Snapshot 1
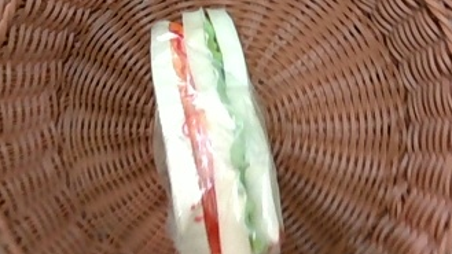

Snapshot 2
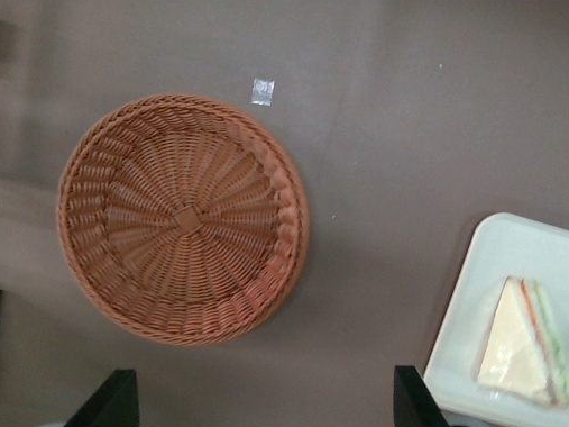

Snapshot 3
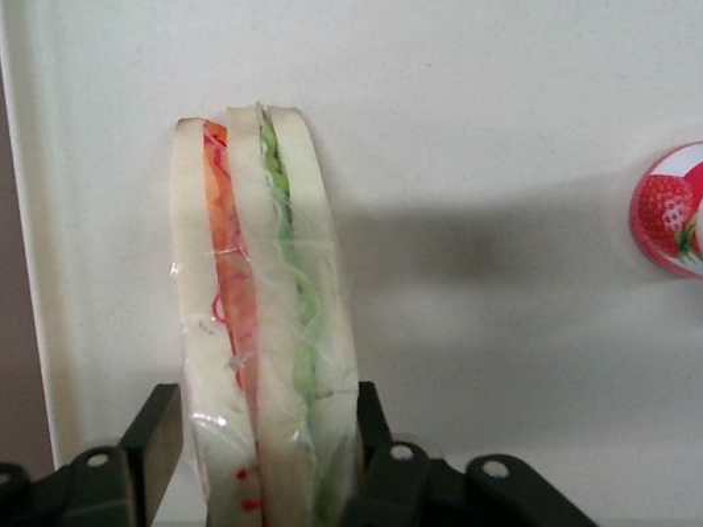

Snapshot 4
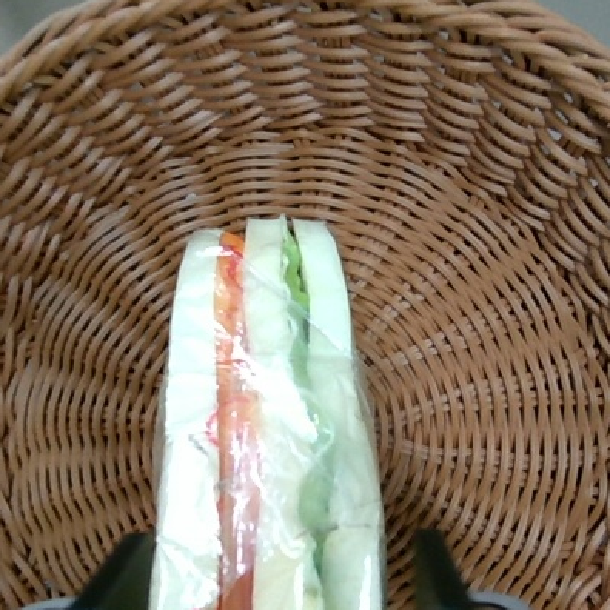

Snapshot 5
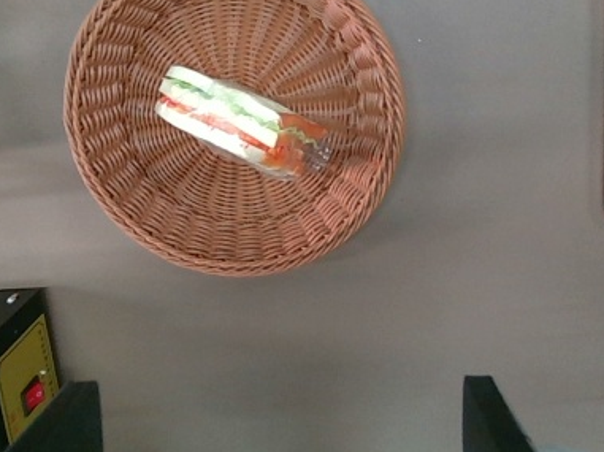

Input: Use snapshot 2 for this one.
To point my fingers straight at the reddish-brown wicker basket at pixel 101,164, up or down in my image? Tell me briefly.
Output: Looks like up.
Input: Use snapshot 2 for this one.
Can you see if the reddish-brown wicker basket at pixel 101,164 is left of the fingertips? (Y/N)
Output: Y.
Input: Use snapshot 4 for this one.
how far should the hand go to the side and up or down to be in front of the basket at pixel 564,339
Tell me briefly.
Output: The move is 0.097 m right and 0.042 m up.
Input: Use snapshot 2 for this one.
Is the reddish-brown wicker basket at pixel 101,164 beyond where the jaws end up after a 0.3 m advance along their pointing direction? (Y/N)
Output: Y.
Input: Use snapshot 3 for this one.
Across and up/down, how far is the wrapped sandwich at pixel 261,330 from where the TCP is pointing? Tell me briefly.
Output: I'd say 0.002 m right and 0.026 m up.
